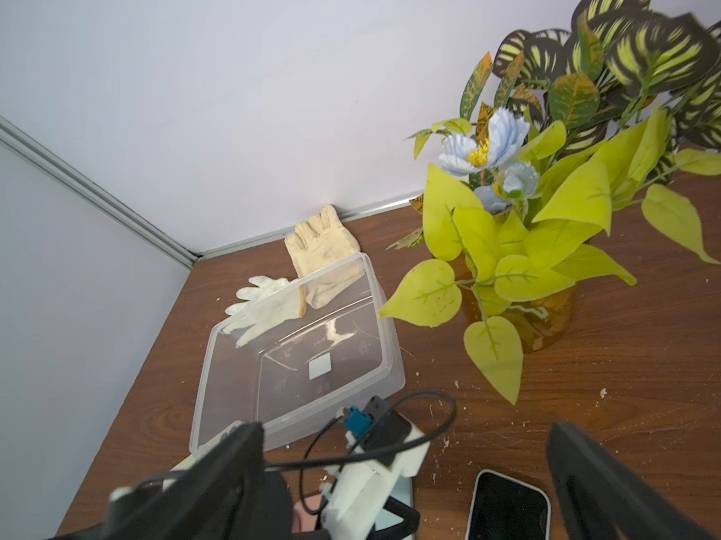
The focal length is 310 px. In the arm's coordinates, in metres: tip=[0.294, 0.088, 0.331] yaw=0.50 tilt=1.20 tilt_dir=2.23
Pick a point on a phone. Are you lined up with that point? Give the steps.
Phone: pixel (507, 510)
Spot straight below the gripper: (502, 516)
Offset right in the picture: about 0.006 m
Offset up in the picture: about 0.006 m
Picture right, in the arm's axes = (cos(yaw), sin(yaw)) = (cos(0.50), sin(0.50)) = (0.878, 0.479)
Picture up, in the arm's axes = (-sin(yaw), cos(yaw)) = (-0.479, 0.878)
Move = offset right * picture right + offset up * picture up = 0.006 * (0.878, 0.479) + 0.006 * (-0.479, 0.878) = (0.002, 0.008) m
Goal = tip + move = (0.294, 0.088) + (0.002, 0.008) = (0.296, 0.096) m
Length of the move = sqrt(0.002^2 + 0.008^2) = 0.008 m
Lined up (within 0.02 m)? 0.008 < 0.02, so yes
